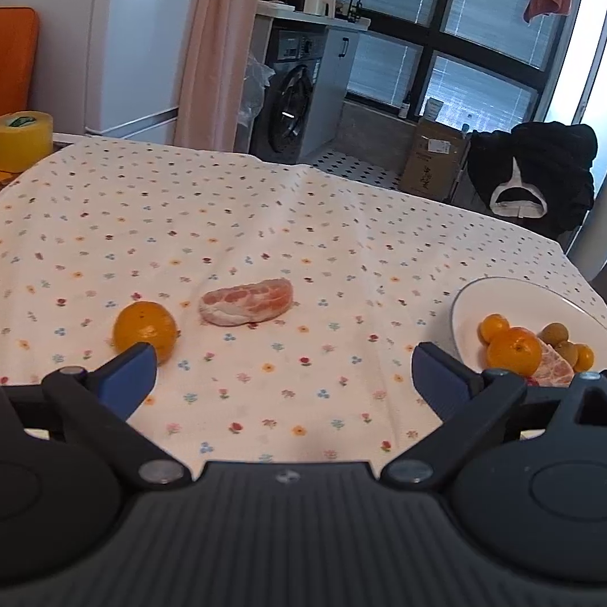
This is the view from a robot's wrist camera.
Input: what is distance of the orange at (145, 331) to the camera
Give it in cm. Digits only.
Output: 23.0
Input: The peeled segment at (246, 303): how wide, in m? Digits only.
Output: 0.028
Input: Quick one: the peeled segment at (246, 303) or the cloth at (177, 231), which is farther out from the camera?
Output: cloth
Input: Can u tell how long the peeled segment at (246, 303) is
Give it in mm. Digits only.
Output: 68
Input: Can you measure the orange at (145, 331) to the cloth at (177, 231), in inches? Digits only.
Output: 6.0
